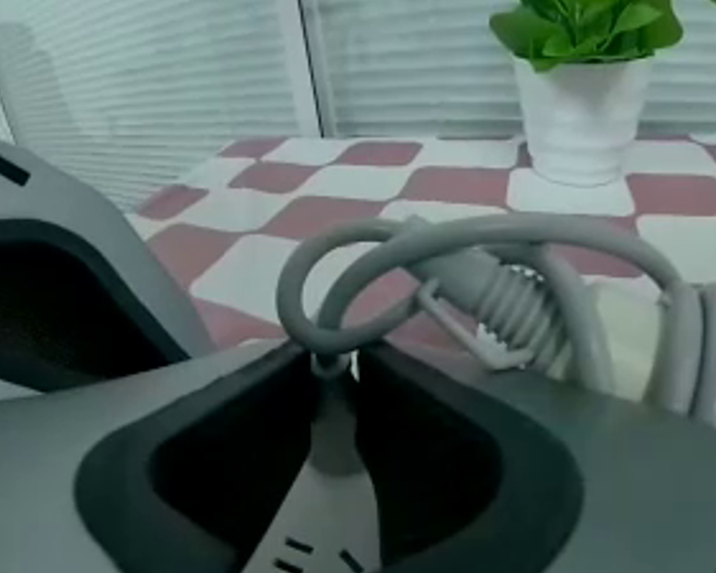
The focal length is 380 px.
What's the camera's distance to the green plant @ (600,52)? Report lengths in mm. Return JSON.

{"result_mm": 189}

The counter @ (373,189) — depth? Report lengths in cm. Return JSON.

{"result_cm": 32.1}

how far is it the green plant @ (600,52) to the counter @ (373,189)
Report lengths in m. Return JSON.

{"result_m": 0.204}

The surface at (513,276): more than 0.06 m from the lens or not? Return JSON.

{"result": true}

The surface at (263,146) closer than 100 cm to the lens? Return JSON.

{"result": true}

